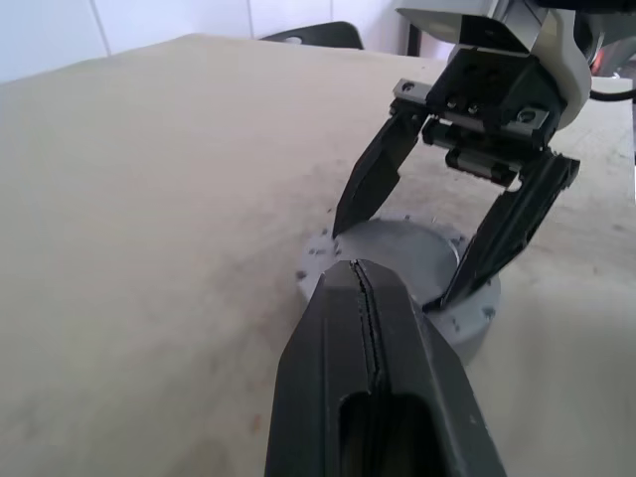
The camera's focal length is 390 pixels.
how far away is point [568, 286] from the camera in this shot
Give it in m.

0.20 m

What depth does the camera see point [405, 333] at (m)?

0.06 m

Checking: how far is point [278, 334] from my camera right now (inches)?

7 in

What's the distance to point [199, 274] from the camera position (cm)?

22 cm

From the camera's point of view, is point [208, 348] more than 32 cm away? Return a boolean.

false

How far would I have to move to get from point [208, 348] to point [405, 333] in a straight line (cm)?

14 cm

